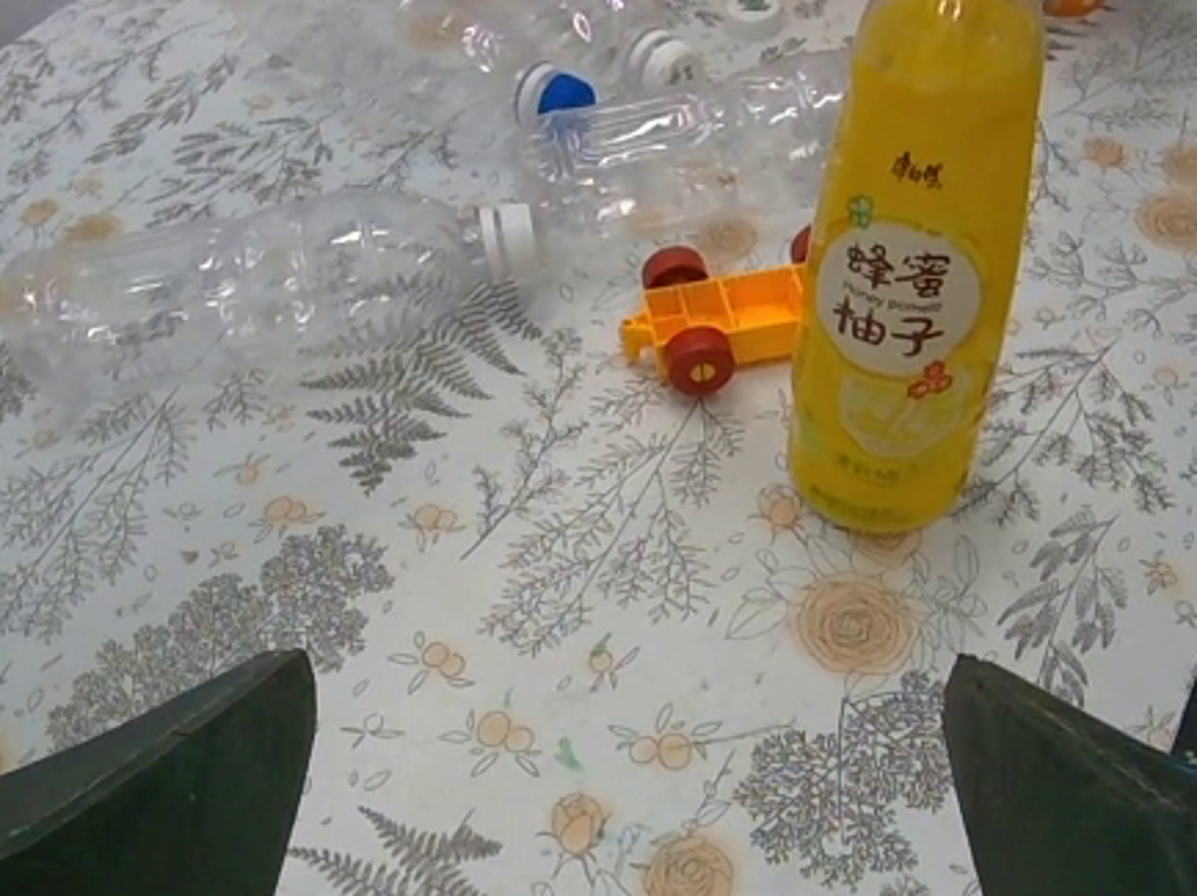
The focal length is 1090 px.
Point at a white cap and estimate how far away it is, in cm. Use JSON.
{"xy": [511, 243], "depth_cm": 43.8}
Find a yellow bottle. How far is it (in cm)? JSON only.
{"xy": [922, 210], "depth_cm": 28.2}
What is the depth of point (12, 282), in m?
0.496
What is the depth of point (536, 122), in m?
0.464
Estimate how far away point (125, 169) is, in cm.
55.2
